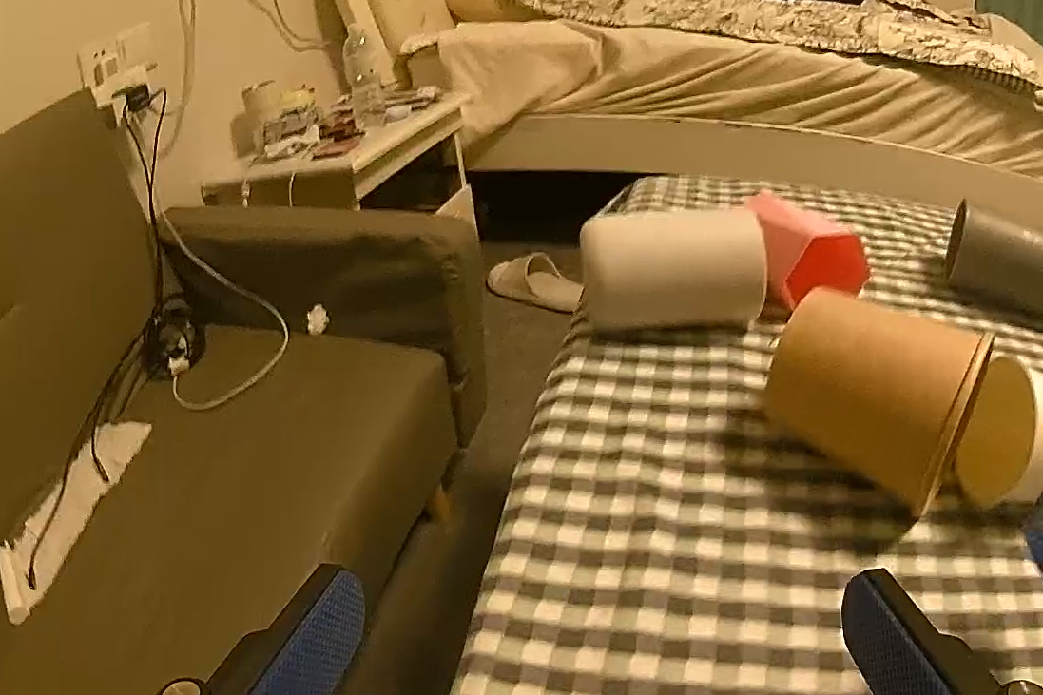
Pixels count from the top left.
Operator: What distance is the brown paper cup near column 878, row 387 from the camera at?
Robot: 21.7 cm
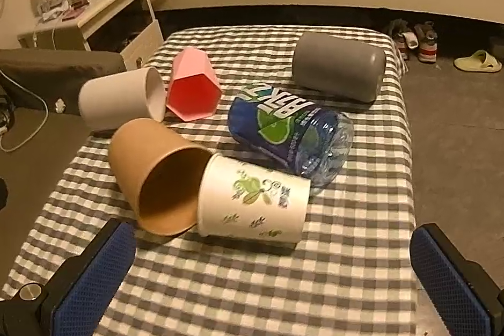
Operator: What distance is the plain white cup near column 114, row 99 from the camera at?
Robot: 35.9 cm
